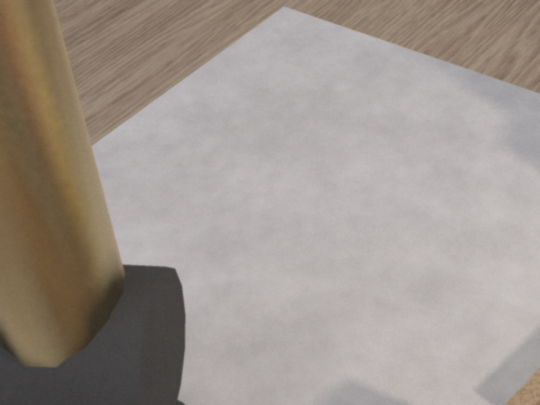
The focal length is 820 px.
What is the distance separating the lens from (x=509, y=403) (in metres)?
0.508

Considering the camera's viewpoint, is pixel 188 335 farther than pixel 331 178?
No

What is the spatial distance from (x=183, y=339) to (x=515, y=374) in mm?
293

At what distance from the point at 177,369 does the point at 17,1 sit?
27.2cm

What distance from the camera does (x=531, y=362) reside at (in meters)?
0.670

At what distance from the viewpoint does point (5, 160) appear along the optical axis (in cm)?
35.0

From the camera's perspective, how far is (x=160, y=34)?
232.3cm

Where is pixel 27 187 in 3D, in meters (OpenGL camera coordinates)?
(-0.107, 0.007, -0.362)

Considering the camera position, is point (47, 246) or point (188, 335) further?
point (188, 335)

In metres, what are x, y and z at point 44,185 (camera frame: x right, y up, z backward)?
(-0.101, 0.008, -0.368)

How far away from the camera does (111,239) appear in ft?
1.424

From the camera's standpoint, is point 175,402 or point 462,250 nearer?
point 175,402

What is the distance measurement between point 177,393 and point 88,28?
2015 mm

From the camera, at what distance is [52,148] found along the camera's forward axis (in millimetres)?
362

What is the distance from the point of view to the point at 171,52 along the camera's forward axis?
2248mm

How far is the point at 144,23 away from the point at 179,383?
1981mm

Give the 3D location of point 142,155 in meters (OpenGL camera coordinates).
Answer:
(-0.140, 0.052, -0.898)

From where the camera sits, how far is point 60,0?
8.216 ft

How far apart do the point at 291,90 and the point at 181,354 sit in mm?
505

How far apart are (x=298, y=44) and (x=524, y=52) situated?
1277mm

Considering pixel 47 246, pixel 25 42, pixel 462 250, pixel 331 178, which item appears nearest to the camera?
pixel 25 42

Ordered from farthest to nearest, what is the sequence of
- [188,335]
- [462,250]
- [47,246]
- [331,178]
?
[331,178] → [462,250] → [188,335] → [47,246]

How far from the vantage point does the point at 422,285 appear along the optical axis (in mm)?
737
